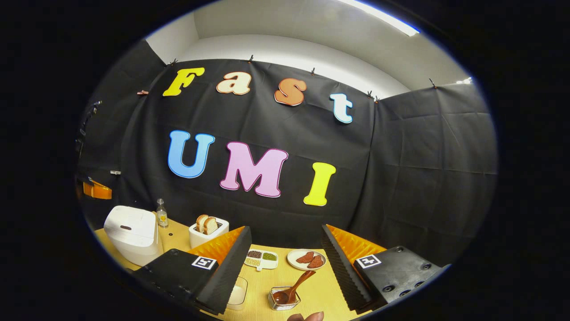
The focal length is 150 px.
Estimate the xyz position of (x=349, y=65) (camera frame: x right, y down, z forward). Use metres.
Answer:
(0.656, -1.124, 1.019)

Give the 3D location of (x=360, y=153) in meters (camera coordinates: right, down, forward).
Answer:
(0.520, -0.076, 0.893)

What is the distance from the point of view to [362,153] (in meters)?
0.897

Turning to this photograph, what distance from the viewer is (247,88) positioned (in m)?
0.807

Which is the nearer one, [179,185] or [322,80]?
[179,185]

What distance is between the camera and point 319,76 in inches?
34.90

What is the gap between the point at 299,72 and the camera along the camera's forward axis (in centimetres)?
86.3

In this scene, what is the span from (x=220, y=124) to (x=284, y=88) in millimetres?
491

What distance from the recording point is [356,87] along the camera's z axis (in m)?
0.981

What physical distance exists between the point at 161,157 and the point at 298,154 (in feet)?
2.909

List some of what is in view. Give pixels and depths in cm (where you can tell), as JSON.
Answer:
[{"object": "white toaster", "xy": [199, 238], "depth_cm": 41.4}, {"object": "wire chopstick holder", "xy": [278, 306]}, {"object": "wooden spoon", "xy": [296, 285]}, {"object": "divided dish", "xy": [261, 258], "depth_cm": 51.9}, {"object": "small bottle", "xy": [161, 216]}, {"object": "dark oval button", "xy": [125, 228]}]

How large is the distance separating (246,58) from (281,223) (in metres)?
1.435

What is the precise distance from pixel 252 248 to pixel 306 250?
284mm

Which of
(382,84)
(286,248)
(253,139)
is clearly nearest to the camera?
(286,248)

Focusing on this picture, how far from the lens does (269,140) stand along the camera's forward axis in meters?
0.808

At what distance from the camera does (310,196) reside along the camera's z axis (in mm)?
829

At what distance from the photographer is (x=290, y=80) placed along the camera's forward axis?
84.2 centimetres

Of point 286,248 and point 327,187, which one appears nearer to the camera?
point 286,248
